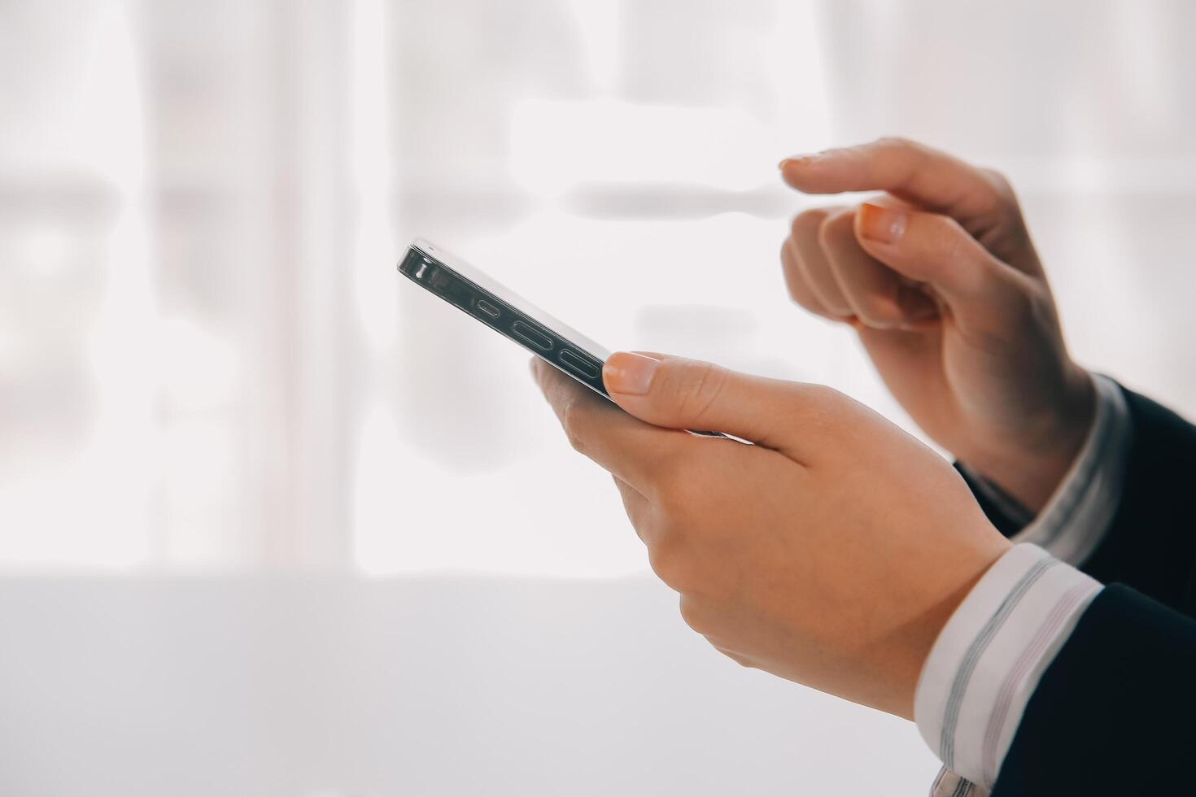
1. Of the two, the white striped shirt cuff seen at (997,657) and the smartphone seen at (511,317), which one is farther back?
The smartphone.
2. Judging from the image, how far is the smartphone seen at (511,317) from the spot at (684,559)? Measure in meters.
0.108 meters.
3. Compute the norm of the vector from the white striped shirt cuff seen at (997,657) to the spot at (1015,645). Measure in meters.
0.007 meters.
4. Is the spot at (1073,433) more remote from the camera than the spot at (684,559)? True or false?
True.
